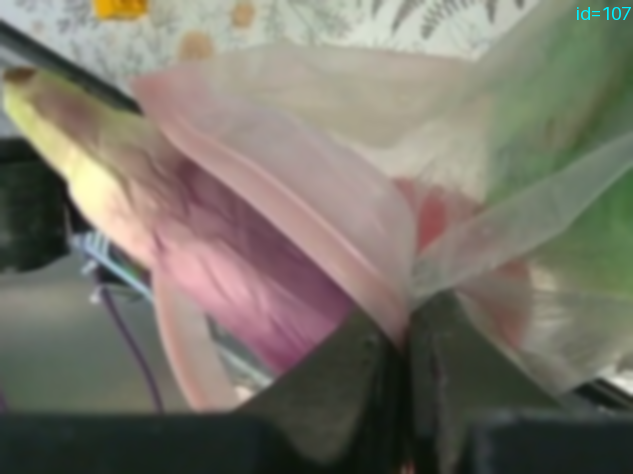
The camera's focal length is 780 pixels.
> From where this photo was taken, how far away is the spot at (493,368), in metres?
0.089 m
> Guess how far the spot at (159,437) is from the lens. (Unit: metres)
0.035 m
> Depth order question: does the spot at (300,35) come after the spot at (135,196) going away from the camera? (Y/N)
Y
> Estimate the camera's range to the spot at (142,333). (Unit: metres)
0.671 m
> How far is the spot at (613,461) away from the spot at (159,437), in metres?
0.019 m
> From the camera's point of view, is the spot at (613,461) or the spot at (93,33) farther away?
the spot at (93,33)
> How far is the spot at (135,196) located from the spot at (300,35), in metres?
0.370 m
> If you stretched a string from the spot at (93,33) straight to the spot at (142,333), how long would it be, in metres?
0.248 m
